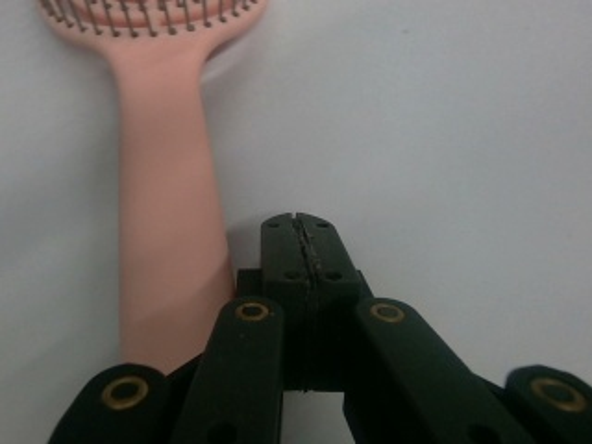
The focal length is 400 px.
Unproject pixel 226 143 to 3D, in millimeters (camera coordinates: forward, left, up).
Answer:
(124, 22, 24)

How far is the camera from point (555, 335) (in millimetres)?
127

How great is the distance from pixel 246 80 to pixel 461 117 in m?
0.072

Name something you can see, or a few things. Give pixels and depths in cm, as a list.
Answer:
- brush handle (169, 185): 10.9 cm

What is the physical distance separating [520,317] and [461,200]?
3.9 cm

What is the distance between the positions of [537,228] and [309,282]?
9.3 centimetres

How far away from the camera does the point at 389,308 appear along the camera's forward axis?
75mm

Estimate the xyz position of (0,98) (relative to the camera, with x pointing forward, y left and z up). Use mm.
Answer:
(115, 91, 38)

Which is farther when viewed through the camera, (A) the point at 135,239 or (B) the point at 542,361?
(B) the point at 542,361

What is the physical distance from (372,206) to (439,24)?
0.072 metres

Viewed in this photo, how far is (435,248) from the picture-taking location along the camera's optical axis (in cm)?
12.7

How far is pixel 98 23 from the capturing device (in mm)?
97

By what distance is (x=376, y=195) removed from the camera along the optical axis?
12.8cm

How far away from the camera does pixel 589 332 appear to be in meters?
0.129

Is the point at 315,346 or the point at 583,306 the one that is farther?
the point at 583,306

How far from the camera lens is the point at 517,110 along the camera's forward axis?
14.3cm

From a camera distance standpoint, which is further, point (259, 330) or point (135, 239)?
point (135, 239)

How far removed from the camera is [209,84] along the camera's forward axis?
0.127 m
